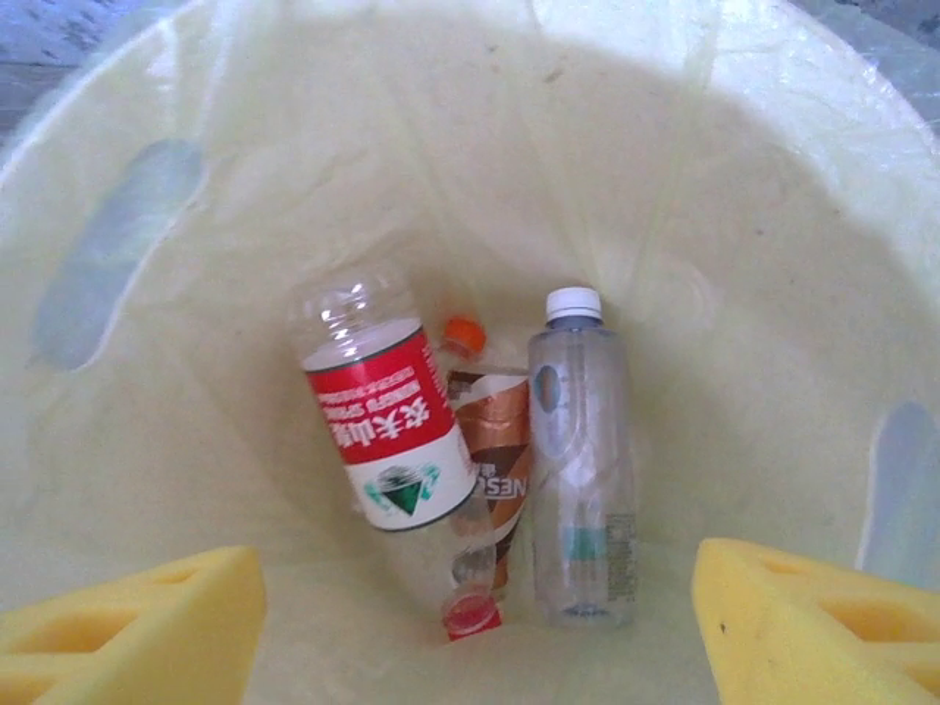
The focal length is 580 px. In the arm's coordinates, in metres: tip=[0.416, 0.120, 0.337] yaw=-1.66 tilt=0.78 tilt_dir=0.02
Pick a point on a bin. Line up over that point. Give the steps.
Bin: at (221, 295)
Going straight down, the gripper lands at: (528, 557)
Offset right in the picture: about -0.130 m
Offset up in the picture: about 0.116 m
Picture right, in the arm's axes = (cos(yaw), sin(yaw)) = (cos(-1.66), sin(-1.66)) = (-0.089, -0.996)
Picture up, in the arm's axes = (-sin(yaw), cos(yaw)) = (0.996, -0.089)
Move = offset right * picture right + offset up * picture up = -0.130 * (-0.089, -0.996) + 0.116 * (0.996, -0.089) = (0.127, 0.119) m
Goal = tip + move = (0.416, 0.120) + (0.127, 0.119) = (0.543, 0.239) m
Length of the move = sqrt(0.127^2 + 0.119^2) = 0.174 m
Lined up to begin with (within 0.02 m)? 0.174 >= 0.02, so no
